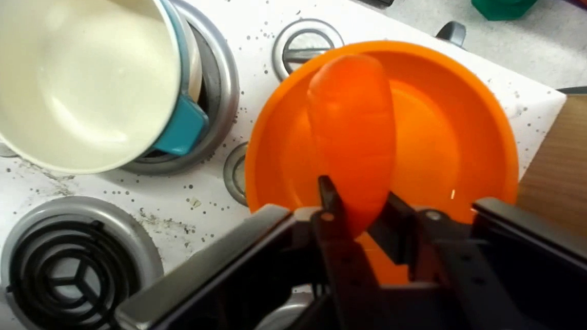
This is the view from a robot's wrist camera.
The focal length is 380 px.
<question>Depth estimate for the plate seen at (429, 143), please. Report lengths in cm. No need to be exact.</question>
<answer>About 26 cm.</answer>
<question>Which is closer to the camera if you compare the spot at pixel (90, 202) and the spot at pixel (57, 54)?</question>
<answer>The spot at pixel (57, 54).</answer>
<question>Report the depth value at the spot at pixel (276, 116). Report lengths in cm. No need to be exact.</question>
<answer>About 24 cm.</answer>
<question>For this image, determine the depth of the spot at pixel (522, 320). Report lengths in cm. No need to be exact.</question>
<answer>About 7 cm.</answer>
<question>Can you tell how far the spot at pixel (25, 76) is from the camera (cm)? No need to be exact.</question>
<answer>About 24 cm.</answer>
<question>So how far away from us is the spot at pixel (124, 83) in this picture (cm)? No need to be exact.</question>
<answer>About 27 cm.</answer>
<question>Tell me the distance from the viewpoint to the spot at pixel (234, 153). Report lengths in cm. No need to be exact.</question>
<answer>About 30 cm.</answer>
